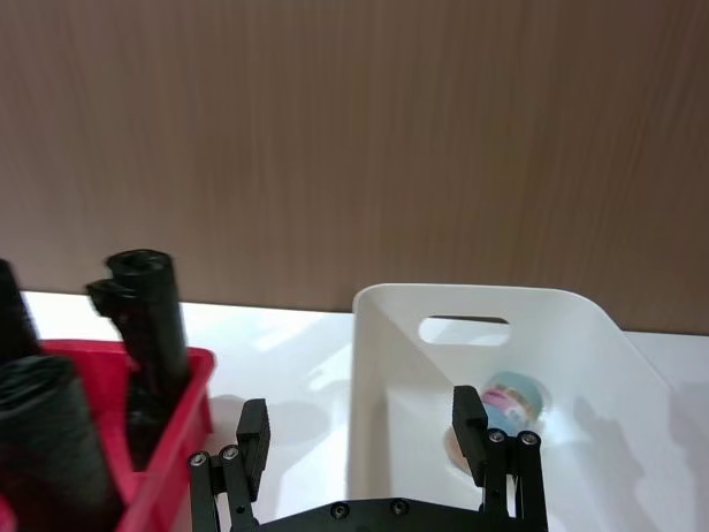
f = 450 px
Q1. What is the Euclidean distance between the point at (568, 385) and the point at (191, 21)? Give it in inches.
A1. 18.4 in

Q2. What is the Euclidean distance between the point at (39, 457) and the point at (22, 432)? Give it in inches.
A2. 0.7 in

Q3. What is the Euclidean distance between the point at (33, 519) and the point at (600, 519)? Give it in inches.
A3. 14.0 in

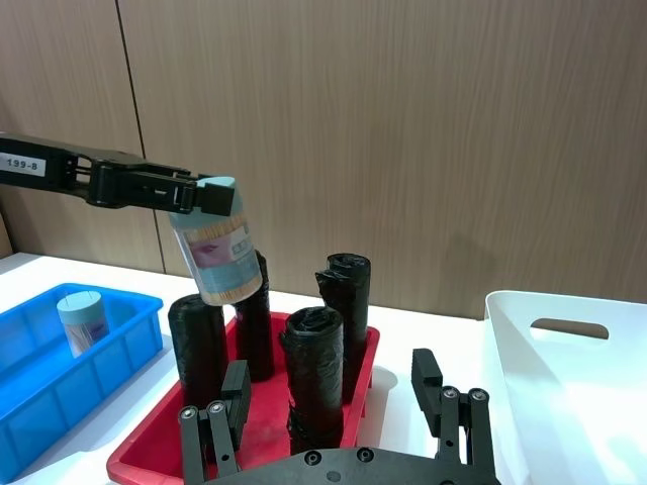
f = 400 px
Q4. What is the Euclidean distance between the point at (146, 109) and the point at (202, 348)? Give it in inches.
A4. 19.0 in

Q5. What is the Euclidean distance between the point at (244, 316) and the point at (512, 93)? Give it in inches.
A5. 16.5 in

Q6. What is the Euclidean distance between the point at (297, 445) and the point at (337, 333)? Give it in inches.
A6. 4.2 in

